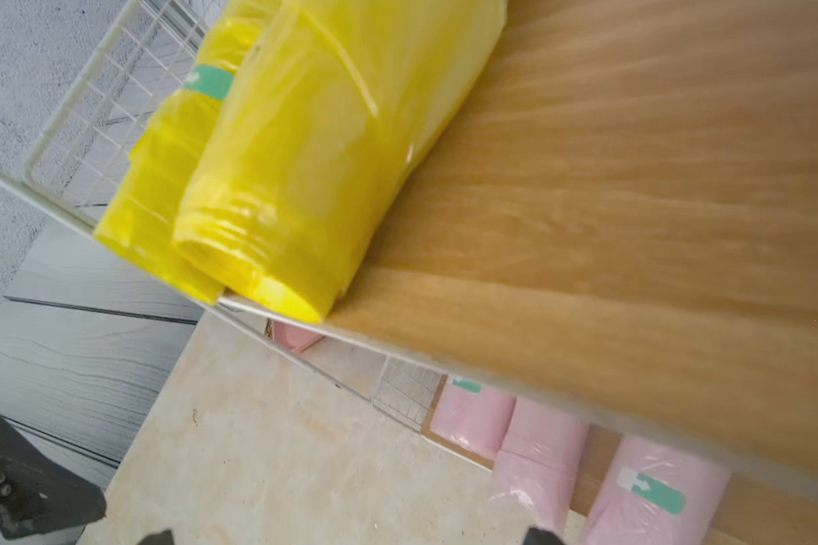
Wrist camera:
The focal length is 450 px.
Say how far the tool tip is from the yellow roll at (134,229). About 103 millimeters straight-line.
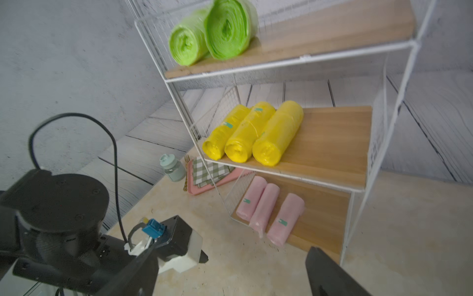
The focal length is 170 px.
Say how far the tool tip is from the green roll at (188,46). About 249 millimeters straight-line.
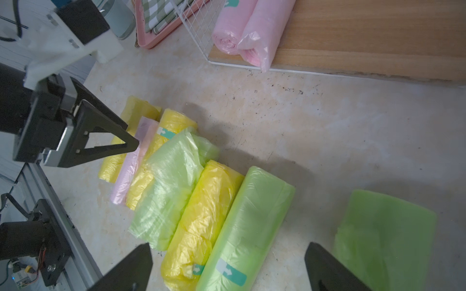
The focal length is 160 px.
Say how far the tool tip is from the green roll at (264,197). About 64 millimeters straight-line.
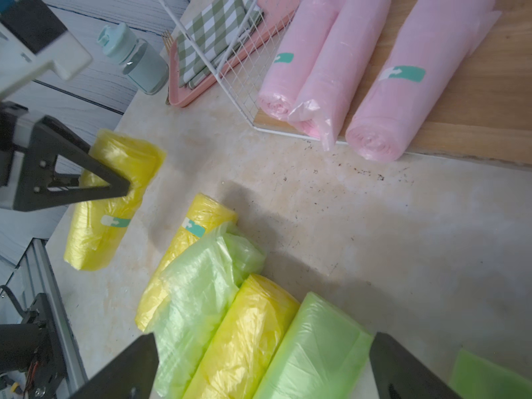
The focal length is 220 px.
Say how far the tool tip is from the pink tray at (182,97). About 420 millimeters straight-line.
